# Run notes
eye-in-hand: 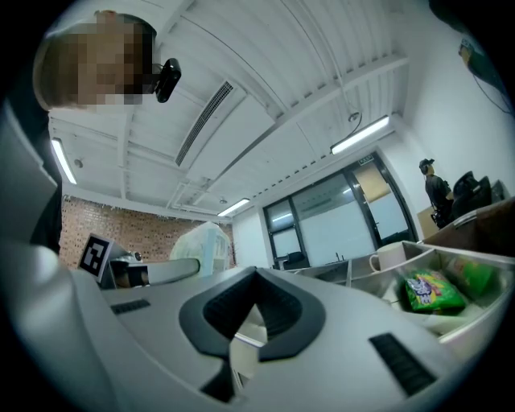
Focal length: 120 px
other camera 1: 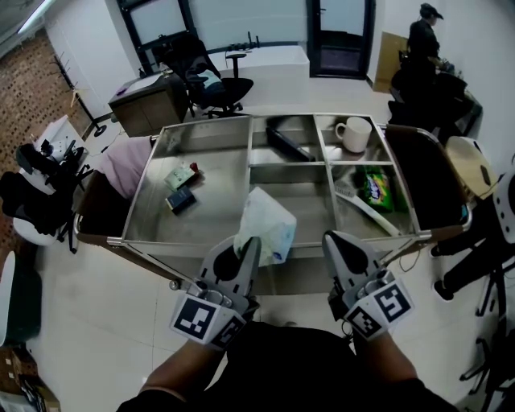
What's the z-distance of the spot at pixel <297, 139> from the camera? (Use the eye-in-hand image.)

2.07 meters

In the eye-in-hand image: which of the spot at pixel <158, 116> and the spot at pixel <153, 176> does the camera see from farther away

The spot at pixel <153, 176>

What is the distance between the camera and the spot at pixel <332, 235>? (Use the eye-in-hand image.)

2.62 meters

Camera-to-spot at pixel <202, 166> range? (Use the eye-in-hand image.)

1.90 meters

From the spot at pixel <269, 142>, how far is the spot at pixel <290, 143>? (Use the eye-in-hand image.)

0.46 meters

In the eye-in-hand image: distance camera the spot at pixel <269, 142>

2.04 meters

